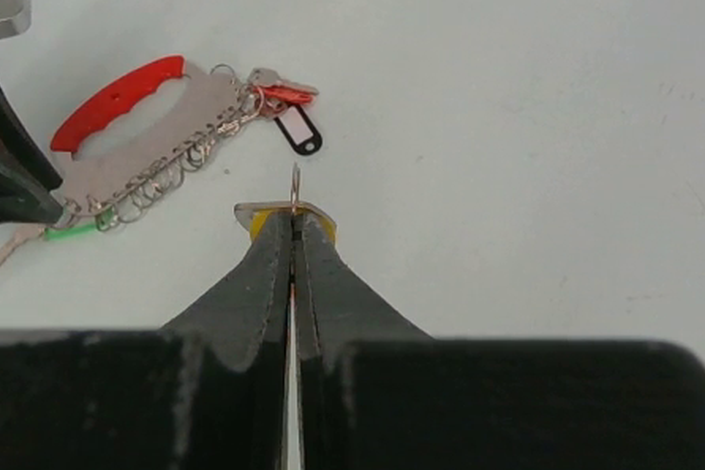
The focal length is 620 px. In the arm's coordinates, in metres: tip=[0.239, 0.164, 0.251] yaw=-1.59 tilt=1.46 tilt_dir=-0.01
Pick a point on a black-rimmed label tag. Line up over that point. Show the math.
Black-rimmed label tag: at (296, 124)
Going straight down, the gripper lands at: (318, 401)
Gap right in the image ≈ -0.012 m
Gap up in the image ≈ 0.188 m
Image right, in the arm's axes = (cos(yaw), sin(yaw)) = (cos(-1.59), sin(-1.59)) = (-0.019, -1.000)
Image up, in the arm's axes = (-sin(yaw), cos(yaw)) = (1.000, -0.019)
Move = gap right * image right + gap up * image up = -0.012 * (-0.019, -1.000) + 0.188 * (1.000, -0.019) = (0.188, 0.008) m
Target = tip + move = (0.239, 0.164) + (0.188, 0.008) = (0.427, 0.172) m
Length of the move = sqrt(0.188^2 + 0.008^2) = 0.188 m
Already lined up (within 0.02 m)? 0.188 >= 0.02, so no
